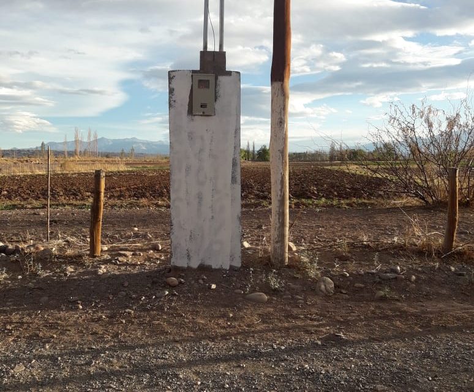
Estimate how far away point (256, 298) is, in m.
5.090
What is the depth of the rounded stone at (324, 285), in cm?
540.2
